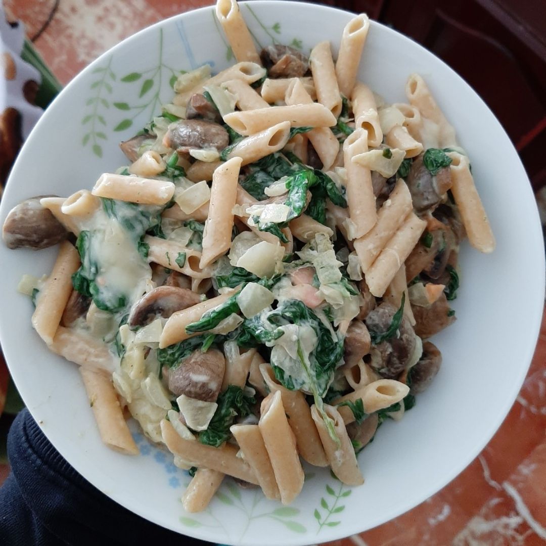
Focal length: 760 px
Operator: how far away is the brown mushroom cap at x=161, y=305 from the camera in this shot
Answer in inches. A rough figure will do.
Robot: Maybe 12 inches.
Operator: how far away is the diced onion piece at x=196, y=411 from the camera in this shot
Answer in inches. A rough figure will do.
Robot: Maybe 12 inches.
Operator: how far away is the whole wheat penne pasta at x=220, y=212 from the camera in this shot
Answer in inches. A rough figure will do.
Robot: Maybe 12 inches.
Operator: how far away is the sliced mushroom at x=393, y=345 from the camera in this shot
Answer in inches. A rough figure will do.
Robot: Maybe 13 inches.
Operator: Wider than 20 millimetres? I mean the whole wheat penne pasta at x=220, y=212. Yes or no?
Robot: No.
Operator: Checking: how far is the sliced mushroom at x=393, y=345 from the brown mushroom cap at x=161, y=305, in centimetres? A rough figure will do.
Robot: Just about 10 centimetres.
